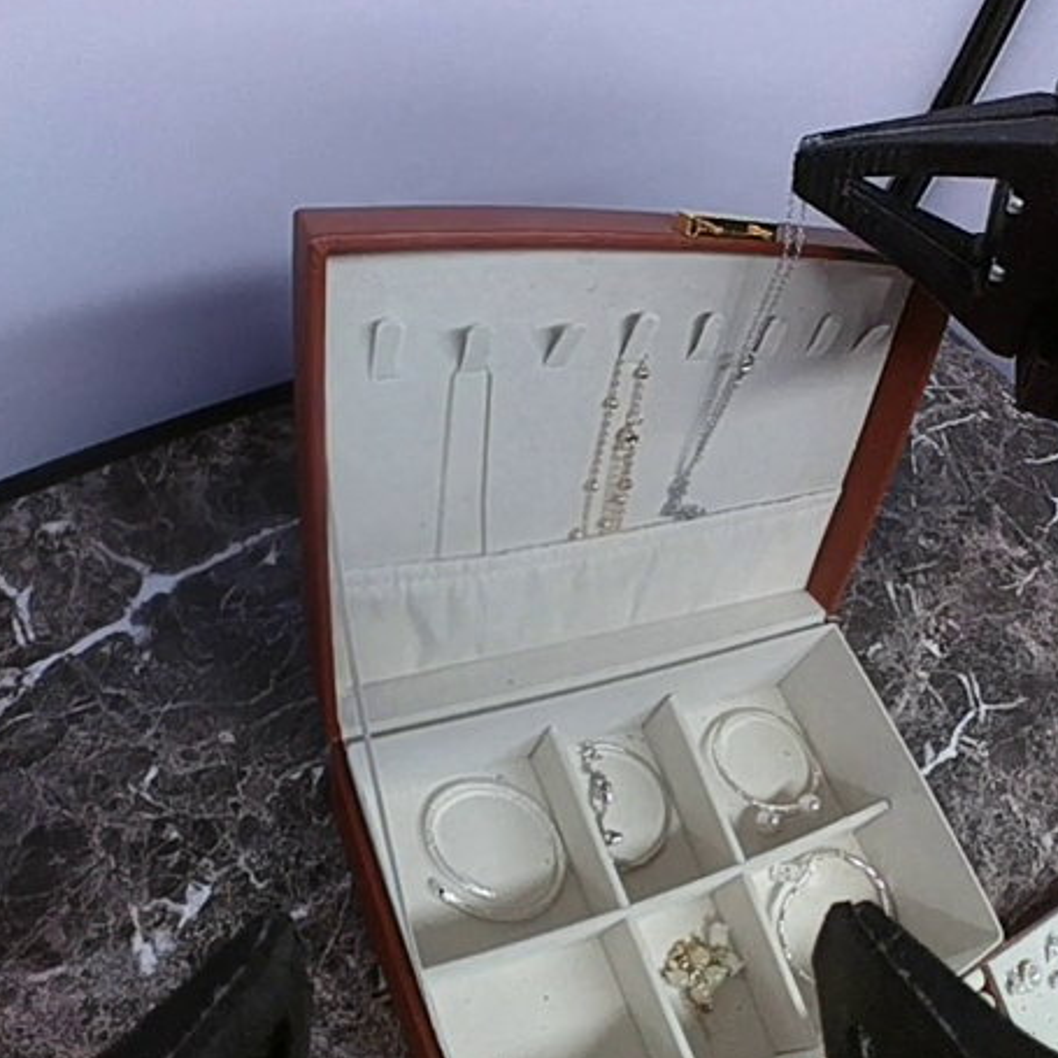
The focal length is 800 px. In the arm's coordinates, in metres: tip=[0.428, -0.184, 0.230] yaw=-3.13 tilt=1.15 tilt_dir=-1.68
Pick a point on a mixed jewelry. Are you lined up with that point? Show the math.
Mixed jewelry: at (461, 891)
Spot straight below the gripper: (433, 1044)
Error right in the picture: about 0.014 m
Error up in the picture: about 0.066 m
Picture right, in the arm's axes = (cos(yaw), sin(yaw)) = (cos(-3.13), sin(-3.13)) = (-1.000, -0.012)
Picture up, in the arm's axes = (-sin(yaw), cos(yaw)) = (0.012, -1.000)
Move = error right * picture right + error up * picture up = 0.014 * (-1.000, -0.012) + 0.066 * (0.012, -1.000) = (-0.013, -0.066) m
Goal = tip + move = (0.428, -0.184) + (-0.013, -0.066) = (0.415, -0.250) m
Distance to move = sqrt((-0.013)^2 + (-0.066)^2) = 0.067 m
Lined up (within 0.02 m)? 0.067 >= 0.02, so no
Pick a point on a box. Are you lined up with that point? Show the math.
Box: at (503, 633)
Spot straight below the gripper: (433, 1044)
Error right in the picture: about 0.015 m
Error up in the picture: about 0.142 m
Picture right, in the arm's axes = (cos(yaw), sin(yaw)) = (cos(-3.13), sin(-3.13)) = (-1.000, -0.012)
Picture up, in the arm's axes = (-sin(yaw), cos(yaw)) = (0.012, -1.000)
Move = error right * picture right + error up * picture up = 0.015 * (-1.000, -0.012) + 0.142 * (0.012, -1.000) = (-0.013, -0.142) m
Goal = tip + move = (0.428, -0.184) + (-0.013, -0.142) = (0.415, -0.326) m
Distance to move = sqrt((-0.013)^2 + (-0.142)^2) = 0.143 m
Lined up (within 0.02 m)? 0.143 >= 0.02, so no
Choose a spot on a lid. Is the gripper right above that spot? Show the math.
Lid: at (466, 333)
Spot straight below the gripper: (433, 1044)
Error right in the picture: about -0.018 m (as if seen from straight overhead; perspective puts the point's pixel right of the landing spot)
Error up in the picture: about 0.159 m
Picture right, in the arm's axes = (cos(yaw), sin(yaw)) = (cos(-3.13), sin(-3.13)) = (-1.000, -0.012)
Picture up, in the arm's axes = (-sin(yaw), cos(yaw)) = (0.012, -1.000)
Move = error right * picture right + error up * picture up = -0.018 * (-1.000, -0.012) + 0.159 * (0.012, -1.000) = (0.020, -0.159) m
Goal = tip + move = (0.428, -0.184) + (0.020, -0.159) = (0.448, -0.343) m
Distance to move = sqrt(0.020^2 + (-0.159)^2) = 0.160 m
Lined up (within 0.02 m)? 0.160 >= 0.02, so no
